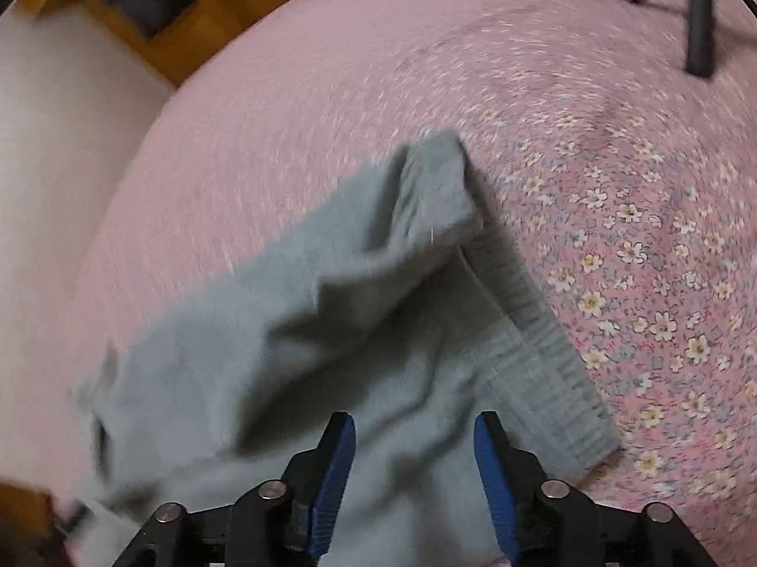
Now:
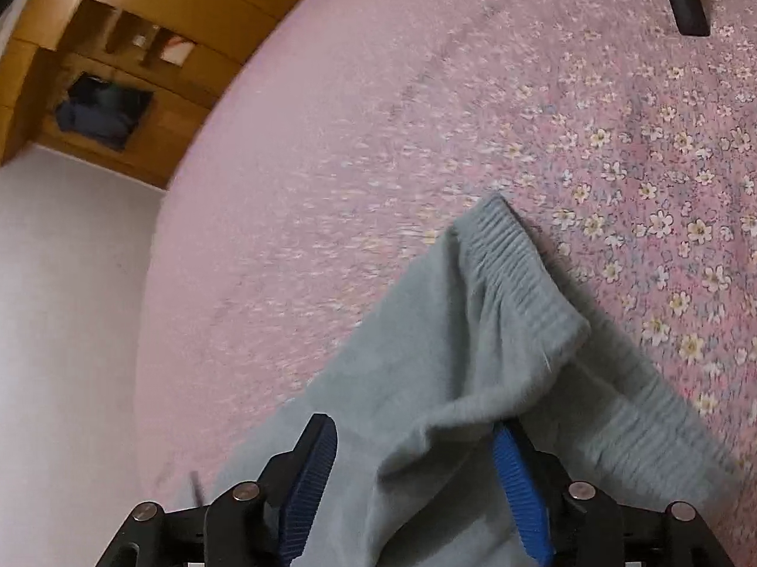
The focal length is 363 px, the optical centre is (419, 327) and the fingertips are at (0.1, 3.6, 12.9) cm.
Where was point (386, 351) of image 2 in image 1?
[313, 239]
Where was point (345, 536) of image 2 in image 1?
[221, 407]
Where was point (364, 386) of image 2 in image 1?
[284, 270]
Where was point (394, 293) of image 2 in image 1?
[339, 194]
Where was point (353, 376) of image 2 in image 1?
[278, 258]
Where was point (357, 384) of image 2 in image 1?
[279, 267]
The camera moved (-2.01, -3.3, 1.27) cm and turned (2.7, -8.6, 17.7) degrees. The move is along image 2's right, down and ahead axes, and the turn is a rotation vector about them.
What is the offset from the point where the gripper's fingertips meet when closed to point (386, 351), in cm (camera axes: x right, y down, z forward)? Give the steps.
In image 1: (313, 239)
Lens distortion: small
Without the rotation = (313, 239) rotated by (-2.7, 8.6, -17.7) degrees = (352, 286)
Parallax in y = 286 - 351 = -65 px
Pixels from centre = 286 - 327 = -41 px
Depth = (focal length * move down - pixels from centre * move ahead) / parallax = (363 * (-3.3) - (-41) * 1.27) / (-65) = (-1197.9 - (-52.07)) / (-65) = -1145.83 / (-65) = 17.6 cm
Right of the camera = (x - centre x) * depth / focal length = (386 - 419) * 17.6 / 363 = -1.6 cm
Down from the camera = (y - centre y) * depth / focal length = (351 - 327) * 17.6 / 363 = 1.2 cm
From the fingertips = (right, down, depth) - fingertips = (-1.6, 1.2, 17.6) - (0.1, 3.6, 12.9) = (-1.7, -2.4, 4.7) cm
Between the fingers? no
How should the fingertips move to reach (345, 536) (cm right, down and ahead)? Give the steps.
In image 1: (221, 407)
Lens distortion: too large to triangulate
Depth ~ 16.9 cm
Right of the camera ~ -4.0 cm
Down from the camera ~ 11.3 cm
From the fingertips = (right, down, depth) - fingertips = (-4.0, 11.3, 16.9) - (0.1, 3.6, 12.9) = (-4.1, 7.7, 4.0) cm
Between the fingers? no
